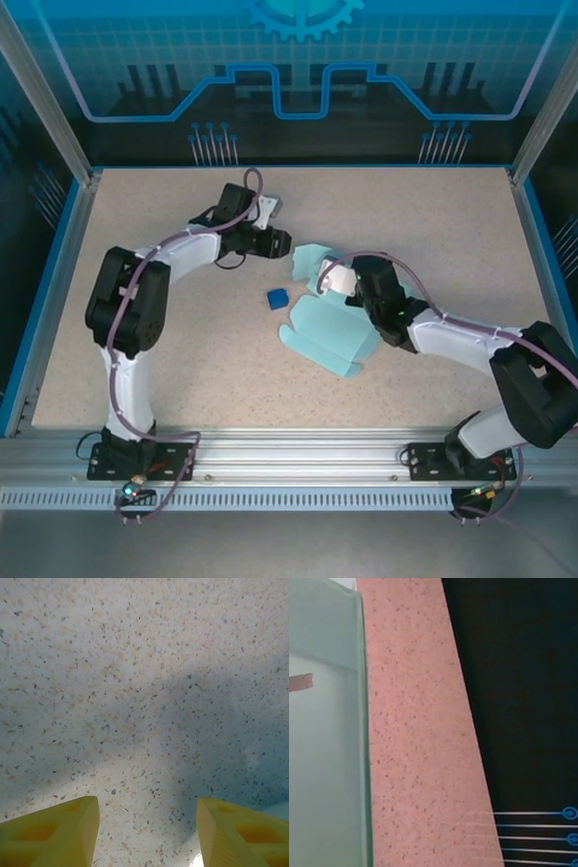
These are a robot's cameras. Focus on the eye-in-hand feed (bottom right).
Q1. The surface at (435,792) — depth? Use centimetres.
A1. 39.4 cm.

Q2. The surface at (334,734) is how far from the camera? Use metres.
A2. 0.135 m.

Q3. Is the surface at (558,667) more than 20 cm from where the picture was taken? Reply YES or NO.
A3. YES.

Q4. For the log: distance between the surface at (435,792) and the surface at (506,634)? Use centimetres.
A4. 20.1 cm.

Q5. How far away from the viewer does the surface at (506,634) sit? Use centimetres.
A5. 48.1 cm.

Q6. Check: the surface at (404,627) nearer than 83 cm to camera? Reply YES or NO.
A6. YES.

